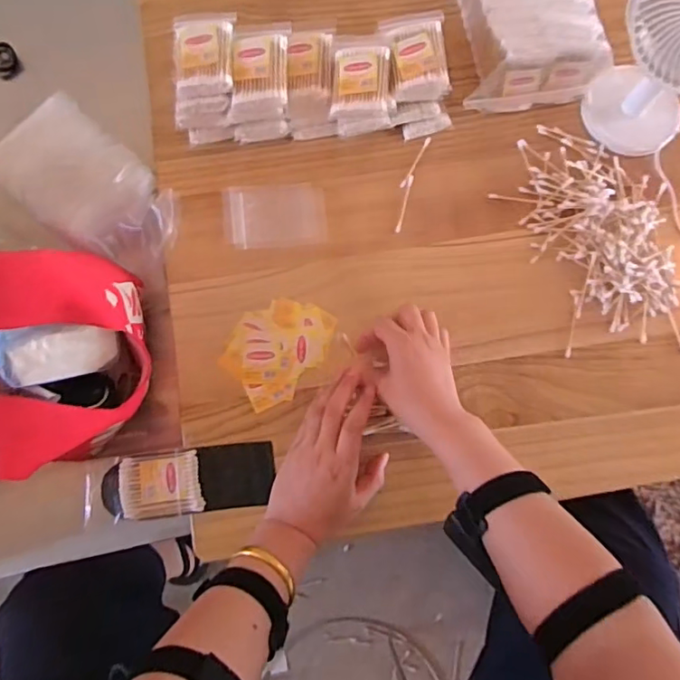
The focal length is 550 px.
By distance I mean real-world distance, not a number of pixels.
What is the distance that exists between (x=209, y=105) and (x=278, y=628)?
1.628 ft

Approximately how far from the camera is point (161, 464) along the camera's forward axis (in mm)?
552

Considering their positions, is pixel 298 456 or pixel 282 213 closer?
pixel 298 456

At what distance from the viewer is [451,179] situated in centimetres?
63.8

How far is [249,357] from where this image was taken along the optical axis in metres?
0.58

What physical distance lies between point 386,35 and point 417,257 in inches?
9.27

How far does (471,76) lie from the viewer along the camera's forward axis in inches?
26.17

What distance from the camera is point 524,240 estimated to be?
0.62m

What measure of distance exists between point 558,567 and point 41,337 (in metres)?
0.44

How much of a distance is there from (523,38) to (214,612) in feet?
2.10

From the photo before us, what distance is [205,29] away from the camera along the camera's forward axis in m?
0.56

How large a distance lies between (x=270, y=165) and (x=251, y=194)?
45mm

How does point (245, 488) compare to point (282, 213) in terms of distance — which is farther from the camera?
point (282, 213)

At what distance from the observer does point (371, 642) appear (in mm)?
1022

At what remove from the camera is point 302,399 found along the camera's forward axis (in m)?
0.58

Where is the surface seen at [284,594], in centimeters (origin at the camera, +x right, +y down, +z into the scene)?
(-4.5, 20.7, 44.6)

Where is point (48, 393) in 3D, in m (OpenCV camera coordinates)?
(-0.255, 0.047, 0.478)

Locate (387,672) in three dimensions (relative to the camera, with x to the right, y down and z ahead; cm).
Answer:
(8.8, 61.3, 100.9)

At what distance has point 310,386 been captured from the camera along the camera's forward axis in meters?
0.59

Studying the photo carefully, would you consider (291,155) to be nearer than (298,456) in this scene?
No

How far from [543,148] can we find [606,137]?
0.08m
